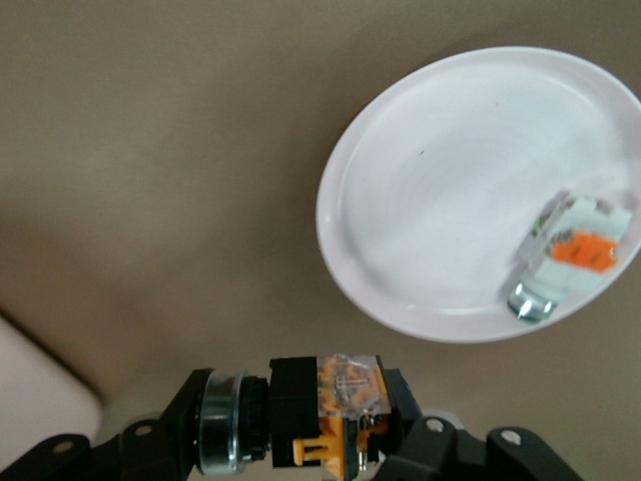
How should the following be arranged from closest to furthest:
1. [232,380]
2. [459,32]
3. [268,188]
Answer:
[232,380] < [459,32] < [268,188]

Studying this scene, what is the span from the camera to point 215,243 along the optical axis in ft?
0.90

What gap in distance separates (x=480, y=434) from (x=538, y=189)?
24.1 cm

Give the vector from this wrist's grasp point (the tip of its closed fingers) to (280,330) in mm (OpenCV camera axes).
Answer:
(-23, 11, 147)

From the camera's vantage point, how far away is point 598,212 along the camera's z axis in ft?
0.70

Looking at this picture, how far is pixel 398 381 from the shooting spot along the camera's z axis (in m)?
0.14

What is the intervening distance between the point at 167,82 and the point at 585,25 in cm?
21.8

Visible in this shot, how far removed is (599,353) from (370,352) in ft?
0.56

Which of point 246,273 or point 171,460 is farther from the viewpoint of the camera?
point 246,273

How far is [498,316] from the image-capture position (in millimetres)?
266

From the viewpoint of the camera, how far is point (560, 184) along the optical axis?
222 mm

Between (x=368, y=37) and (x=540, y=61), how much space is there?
3.31 inches

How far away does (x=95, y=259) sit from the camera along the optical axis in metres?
0.29

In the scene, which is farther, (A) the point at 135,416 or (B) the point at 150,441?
(A) the point at 135,416

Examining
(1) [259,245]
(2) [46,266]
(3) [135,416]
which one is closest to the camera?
(1) [259,245]

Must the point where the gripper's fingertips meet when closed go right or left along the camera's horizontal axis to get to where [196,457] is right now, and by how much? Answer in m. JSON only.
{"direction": "left", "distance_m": 0.029}

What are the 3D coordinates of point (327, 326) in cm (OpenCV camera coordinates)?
(0.3, 6.6, 30.3)

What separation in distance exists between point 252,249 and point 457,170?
0.14 meters

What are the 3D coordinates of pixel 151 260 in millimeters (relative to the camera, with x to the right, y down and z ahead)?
(-128, 13, 289)

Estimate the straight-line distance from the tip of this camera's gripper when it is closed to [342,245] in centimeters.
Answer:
10.6

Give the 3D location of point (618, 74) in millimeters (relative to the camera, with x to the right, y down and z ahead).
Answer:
(149, -84, 193)

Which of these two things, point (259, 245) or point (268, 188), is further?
point (259, 245)

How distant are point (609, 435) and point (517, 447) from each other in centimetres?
32.7

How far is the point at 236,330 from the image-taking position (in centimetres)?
31.6

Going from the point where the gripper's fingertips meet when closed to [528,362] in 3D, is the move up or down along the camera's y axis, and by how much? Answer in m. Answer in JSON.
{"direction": "down", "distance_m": 0.034}

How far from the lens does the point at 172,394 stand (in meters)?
0.37

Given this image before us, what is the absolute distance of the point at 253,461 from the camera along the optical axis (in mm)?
124
